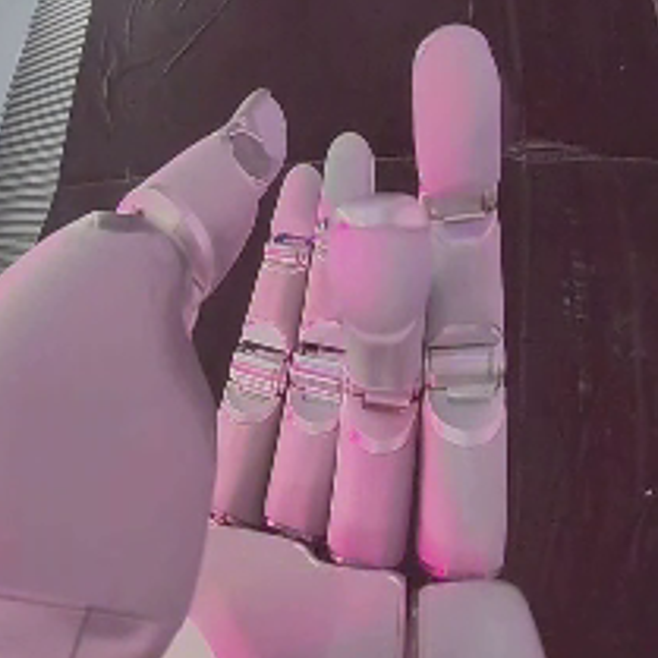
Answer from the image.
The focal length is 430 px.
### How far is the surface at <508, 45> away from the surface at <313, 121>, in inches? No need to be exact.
15

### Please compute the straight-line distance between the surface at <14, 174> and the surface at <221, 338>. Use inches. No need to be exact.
32

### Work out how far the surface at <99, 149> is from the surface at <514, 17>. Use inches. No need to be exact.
37

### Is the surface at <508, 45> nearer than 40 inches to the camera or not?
yep

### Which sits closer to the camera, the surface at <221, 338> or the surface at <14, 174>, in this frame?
surface at <221, 338>

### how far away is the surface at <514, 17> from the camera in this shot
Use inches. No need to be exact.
28

